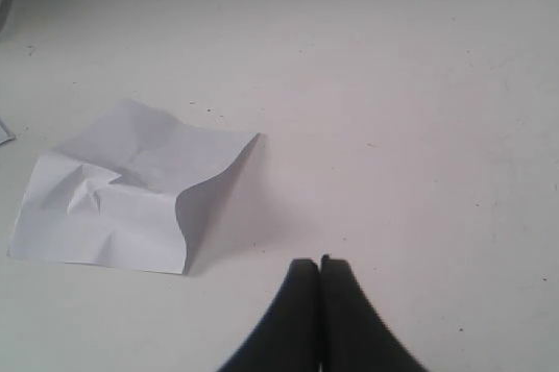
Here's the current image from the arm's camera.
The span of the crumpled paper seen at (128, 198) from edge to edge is 4.2 inches.
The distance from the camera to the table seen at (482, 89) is 15.0 inches.
